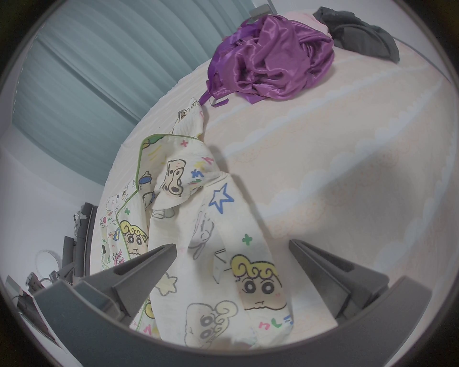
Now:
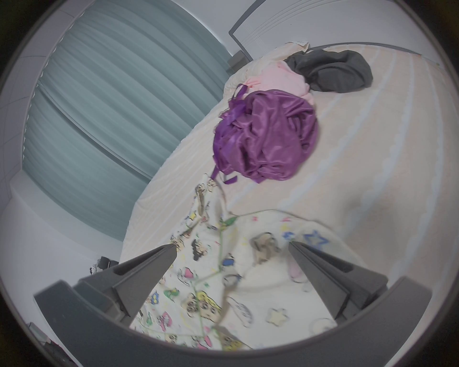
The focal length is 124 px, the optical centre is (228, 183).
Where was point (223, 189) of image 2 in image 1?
[209, 111]
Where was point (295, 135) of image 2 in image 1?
[305, 55]
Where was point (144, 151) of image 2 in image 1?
[137, 90]
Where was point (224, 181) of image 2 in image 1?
[213, 104]
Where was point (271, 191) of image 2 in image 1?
[265, 110]
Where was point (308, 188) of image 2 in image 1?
[312, 110]
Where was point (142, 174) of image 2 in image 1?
[132, 115]
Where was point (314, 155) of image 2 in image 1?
[323, 86]
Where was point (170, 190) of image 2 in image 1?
[155, 124]
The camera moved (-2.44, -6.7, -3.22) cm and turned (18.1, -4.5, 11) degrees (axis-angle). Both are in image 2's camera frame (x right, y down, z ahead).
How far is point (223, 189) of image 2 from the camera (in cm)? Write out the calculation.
In image 1: (209, 111)
Lens distortion: too large to triangulate
Depth by eye ≈ 27.3 cm
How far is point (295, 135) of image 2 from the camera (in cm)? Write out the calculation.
In image 1: (305, 55)
Lens distortion: too large to triangulate
Depth by eye ≈ 16.3 cm
